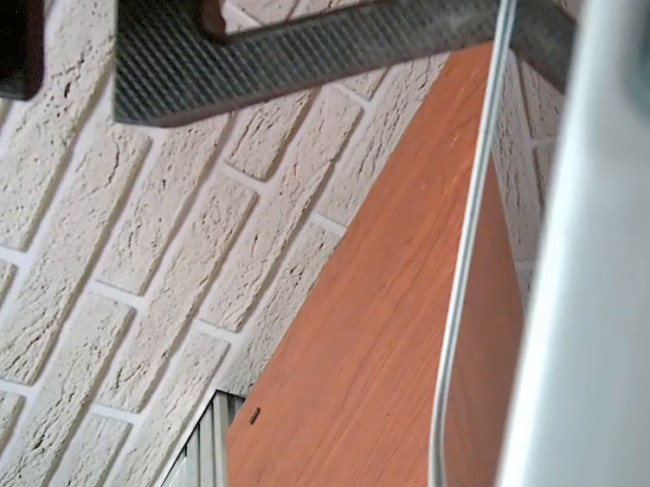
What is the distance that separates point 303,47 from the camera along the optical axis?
0.377 ft

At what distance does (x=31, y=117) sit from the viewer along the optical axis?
0.54 m

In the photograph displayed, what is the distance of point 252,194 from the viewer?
0.58 metres

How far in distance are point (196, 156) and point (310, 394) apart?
22.1cm

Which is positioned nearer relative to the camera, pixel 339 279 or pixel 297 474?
pixel 297 474

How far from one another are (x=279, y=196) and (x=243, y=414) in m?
0.19

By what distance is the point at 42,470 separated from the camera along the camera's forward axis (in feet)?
2.18

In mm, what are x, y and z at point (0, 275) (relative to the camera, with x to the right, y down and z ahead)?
(-256, 31, 585)

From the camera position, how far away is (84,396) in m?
0.64

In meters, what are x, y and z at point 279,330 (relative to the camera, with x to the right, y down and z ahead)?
(-0.043, 0.086, 0.637)

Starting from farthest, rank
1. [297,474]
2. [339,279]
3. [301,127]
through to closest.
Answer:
[301,127] > [339,279] > [297,474]

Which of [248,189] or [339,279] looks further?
[248,189]

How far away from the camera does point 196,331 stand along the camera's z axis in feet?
2.05

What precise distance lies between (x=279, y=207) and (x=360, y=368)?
0.22 m

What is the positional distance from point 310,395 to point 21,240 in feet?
0.90

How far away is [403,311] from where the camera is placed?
386 millimetres

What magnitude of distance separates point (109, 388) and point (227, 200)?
21.5 cm

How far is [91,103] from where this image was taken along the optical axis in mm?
542

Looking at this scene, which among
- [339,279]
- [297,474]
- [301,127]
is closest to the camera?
[297,474]

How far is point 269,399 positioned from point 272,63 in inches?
17.45

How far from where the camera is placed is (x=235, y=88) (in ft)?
0.39

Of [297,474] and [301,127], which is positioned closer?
[297,474]

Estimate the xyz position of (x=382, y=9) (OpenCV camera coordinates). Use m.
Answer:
(0.011, -0.039, 0.112)
